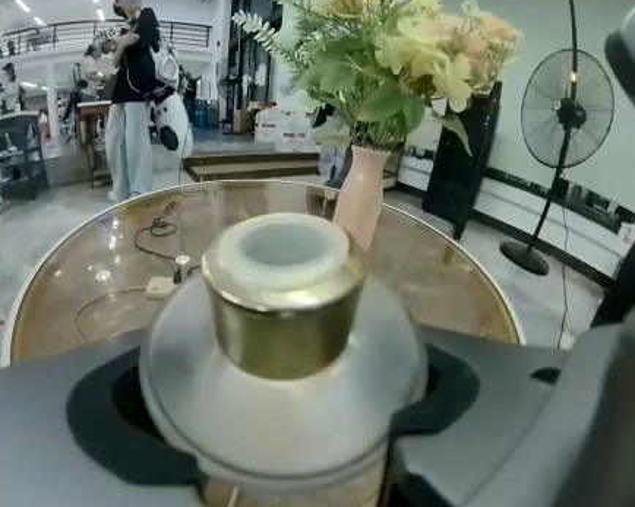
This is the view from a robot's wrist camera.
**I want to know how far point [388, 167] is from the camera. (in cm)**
230.6 cm

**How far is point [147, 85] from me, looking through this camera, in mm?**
751 mm

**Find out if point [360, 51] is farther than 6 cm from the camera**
Yep

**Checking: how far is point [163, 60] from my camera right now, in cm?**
72.5 cm

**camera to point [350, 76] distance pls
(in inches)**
5.5 in

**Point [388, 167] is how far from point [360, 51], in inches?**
95.6 in

